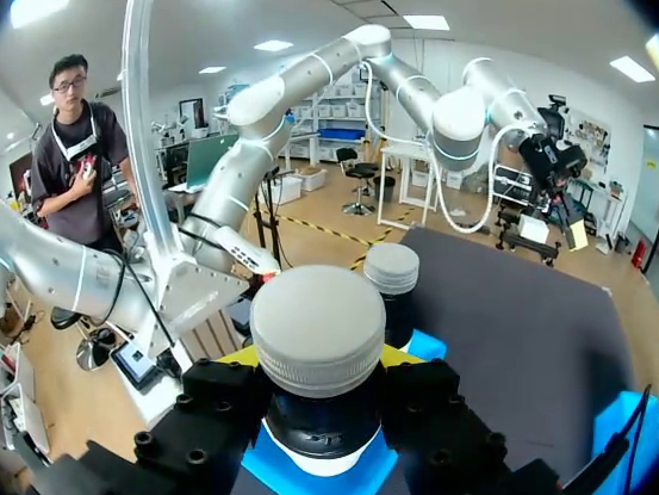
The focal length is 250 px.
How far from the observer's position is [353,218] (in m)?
2.52

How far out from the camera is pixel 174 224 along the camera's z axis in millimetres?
387

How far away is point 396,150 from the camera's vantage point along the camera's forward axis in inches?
83.65

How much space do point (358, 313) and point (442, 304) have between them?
39.6cm

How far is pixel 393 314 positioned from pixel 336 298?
0.365 feet

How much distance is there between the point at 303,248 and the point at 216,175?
1.59 meters

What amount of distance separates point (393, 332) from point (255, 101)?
519 mm

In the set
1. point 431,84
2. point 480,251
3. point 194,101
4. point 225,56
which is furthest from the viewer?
point 194,101

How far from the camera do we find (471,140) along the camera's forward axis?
365 mm

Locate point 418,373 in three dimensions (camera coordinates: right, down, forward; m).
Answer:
(0.032, 0.045, 0.078)

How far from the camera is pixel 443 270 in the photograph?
0.50 metres

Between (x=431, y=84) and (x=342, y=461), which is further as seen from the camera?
(x=431, y=84)

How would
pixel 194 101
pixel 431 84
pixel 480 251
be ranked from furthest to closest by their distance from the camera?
pixel 194 101 → pixel 480 251 → pixel 431 84

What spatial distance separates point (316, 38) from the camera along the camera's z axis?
3.45m

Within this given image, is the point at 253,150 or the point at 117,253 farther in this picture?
the point at 253,150

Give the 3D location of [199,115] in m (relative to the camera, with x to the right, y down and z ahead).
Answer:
(-3.114, -3.192, 4.865)

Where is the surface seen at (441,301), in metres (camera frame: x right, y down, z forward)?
(0.204, 0.097, 0.421)

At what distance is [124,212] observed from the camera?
251.0 cm

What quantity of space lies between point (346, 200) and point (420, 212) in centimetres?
87.3

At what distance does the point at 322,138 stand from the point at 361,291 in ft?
15.40

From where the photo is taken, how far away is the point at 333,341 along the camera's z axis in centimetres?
6.9

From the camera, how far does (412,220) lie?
2.52 metres
